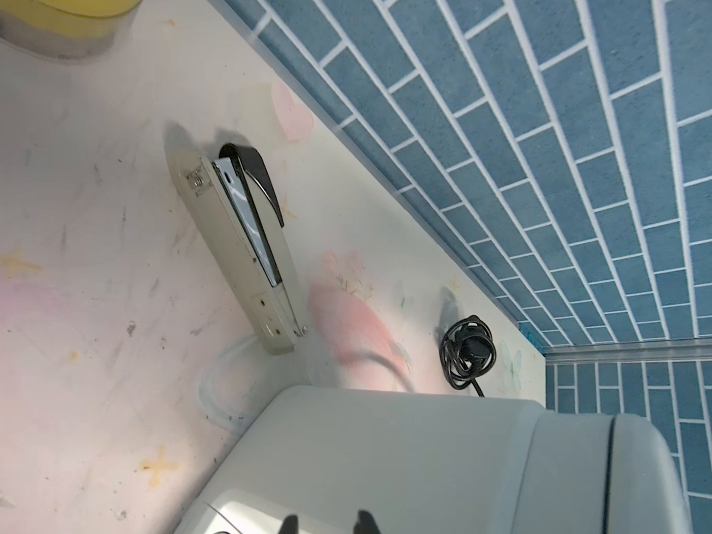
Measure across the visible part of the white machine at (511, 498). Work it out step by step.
True size: about 24.8 cm
Opposite edges: (198, 498), (682, 498)
Size in the image = 682 - 198 = 484 px
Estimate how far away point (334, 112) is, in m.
0.374
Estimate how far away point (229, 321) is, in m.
0.272
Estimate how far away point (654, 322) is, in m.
0.663
